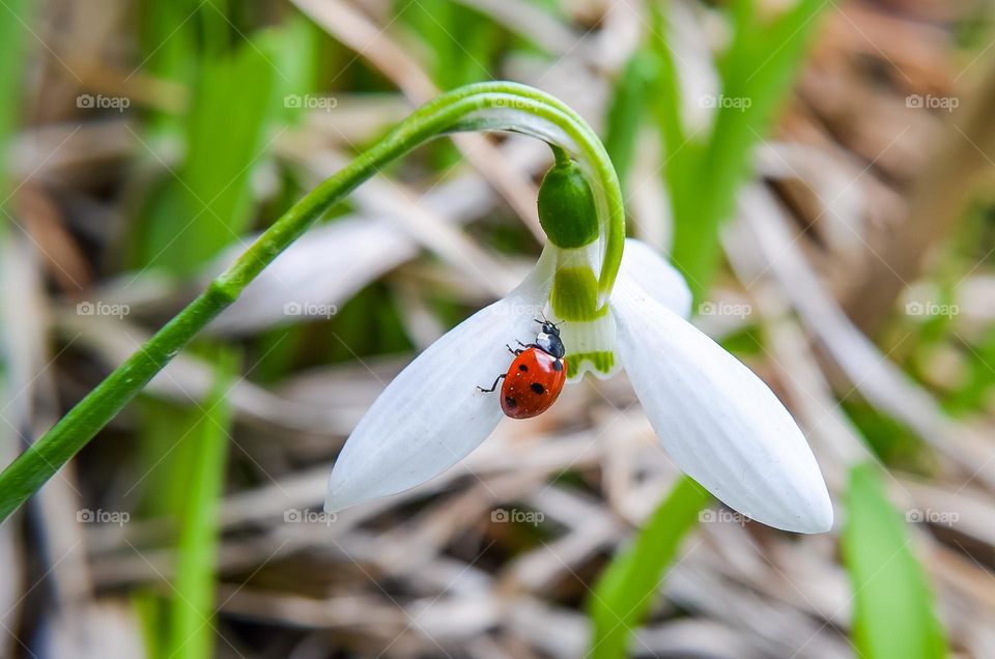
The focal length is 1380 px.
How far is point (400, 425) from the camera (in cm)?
9.7
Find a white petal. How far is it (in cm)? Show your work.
Pixel: (437, 401)
Endpoints: (334, 511), (551, 250)
Size in pixels = √((551 - 334)² + (511 - 250)²) = 339 px
True size ≈ 2.4 cm
Depth = focal length × true size / size in pixels = 1380 × 2.4 / 339 = 9.8 cm
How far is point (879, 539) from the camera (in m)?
0.128
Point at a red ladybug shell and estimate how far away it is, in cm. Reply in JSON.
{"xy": [532, 383], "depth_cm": 10.1}
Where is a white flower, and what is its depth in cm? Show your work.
Pixel: (657, 372)
Endpoints: (388, 389), (786, 409)
Size in pixels = √((786 - 388)² + (409 - 389)²) = 399 px
True size ≈ 2.8 cm
Depth = focal length × true size / size in pixels = 1380 × 2.8 / 399 = 9.7 cm
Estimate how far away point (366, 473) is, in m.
0.096
